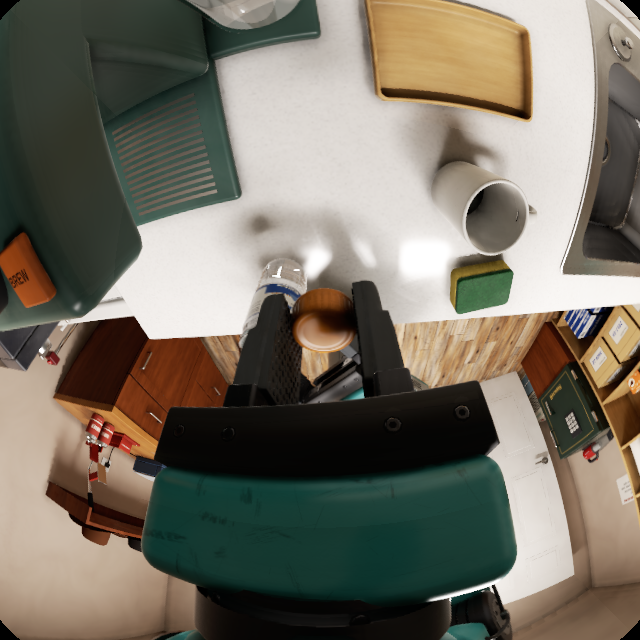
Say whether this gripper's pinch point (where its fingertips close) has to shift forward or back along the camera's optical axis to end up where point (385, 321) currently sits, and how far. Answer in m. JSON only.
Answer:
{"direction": "back", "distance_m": 0.038}

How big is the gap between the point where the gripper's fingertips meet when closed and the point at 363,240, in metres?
0.221

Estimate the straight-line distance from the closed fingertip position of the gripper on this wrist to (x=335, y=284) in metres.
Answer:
0.244

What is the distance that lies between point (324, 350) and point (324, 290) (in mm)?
30

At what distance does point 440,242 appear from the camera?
1.040ft

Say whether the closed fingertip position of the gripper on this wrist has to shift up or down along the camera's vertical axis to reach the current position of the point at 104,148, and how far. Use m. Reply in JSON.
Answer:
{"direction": "up", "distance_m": 0.080}

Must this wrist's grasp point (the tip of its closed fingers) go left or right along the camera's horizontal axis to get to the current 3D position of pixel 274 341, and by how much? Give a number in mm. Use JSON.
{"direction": "left", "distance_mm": 20}

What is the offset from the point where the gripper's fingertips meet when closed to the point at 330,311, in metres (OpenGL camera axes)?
(0.002, 0.002, 0.019)

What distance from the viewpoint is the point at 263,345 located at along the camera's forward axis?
0.317 ft

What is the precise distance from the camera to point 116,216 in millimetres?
94

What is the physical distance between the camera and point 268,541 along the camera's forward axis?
0.137 feet

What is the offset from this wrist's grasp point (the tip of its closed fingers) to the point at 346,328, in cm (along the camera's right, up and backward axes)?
(1.0, -0.5, 1.2)

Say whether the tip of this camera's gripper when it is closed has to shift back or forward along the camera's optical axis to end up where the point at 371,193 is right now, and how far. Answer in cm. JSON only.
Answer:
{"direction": "forward", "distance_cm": 14.8}

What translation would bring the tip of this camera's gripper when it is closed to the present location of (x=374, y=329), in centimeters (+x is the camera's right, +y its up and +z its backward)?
(1.7, -0.5, 4.0)

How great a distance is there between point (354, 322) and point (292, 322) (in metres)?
0.028

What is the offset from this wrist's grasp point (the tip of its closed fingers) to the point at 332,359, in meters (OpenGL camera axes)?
(0.044, -0.149, -0.847)

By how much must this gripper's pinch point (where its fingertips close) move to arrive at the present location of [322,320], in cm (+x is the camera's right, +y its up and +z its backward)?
(-0.1, -0.2, 1.6)

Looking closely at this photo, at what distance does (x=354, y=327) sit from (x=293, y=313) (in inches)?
1.12

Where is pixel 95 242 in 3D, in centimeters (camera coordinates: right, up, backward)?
(-9.8, 3.4, -8.3)

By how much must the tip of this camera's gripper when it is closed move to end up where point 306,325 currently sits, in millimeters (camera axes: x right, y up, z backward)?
(-8, -4, 13)
